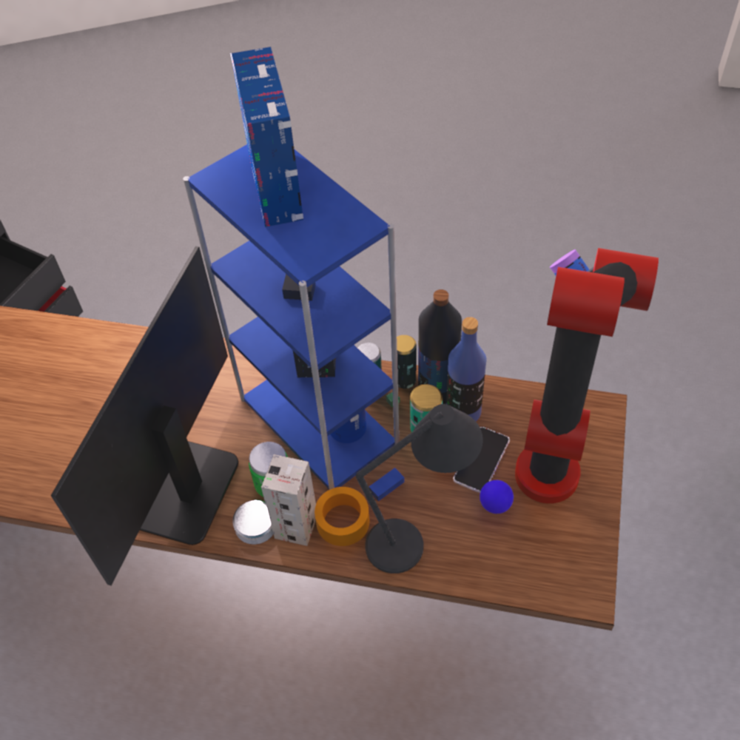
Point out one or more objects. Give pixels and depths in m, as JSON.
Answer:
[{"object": "monitor", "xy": [153, 436], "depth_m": 1.750}, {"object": "ball", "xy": [496, 496], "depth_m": 1.864}]

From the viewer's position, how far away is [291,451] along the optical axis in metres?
2.018

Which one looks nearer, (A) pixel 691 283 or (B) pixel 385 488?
(B) pixel 385 488

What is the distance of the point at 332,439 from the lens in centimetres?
201.3

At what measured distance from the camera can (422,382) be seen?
203.8 cm

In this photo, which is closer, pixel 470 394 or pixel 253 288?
pixel 253 288

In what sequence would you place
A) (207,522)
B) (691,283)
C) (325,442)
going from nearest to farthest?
(325,442) → (207,522) → (691,283)

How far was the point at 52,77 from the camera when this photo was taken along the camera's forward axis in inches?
158.50

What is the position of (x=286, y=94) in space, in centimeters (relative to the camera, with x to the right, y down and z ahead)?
(-34.4, -113.0, 390.0)

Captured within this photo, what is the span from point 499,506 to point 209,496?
23.23 inches

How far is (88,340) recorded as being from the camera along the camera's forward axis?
2216 millimetres

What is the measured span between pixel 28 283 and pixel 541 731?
1899 millimetres

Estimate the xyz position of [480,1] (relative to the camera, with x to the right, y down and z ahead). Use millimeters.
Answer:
(492, -1642, 4236)

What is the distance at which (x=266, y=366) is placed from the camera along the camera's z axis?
1.869 m

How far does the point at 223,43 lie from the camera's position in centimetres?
412.2

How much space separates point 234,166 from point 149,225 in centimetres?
199.0

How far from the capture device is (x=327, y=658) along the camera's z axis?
2507mm

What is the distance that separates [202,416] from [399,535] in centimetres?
52.3
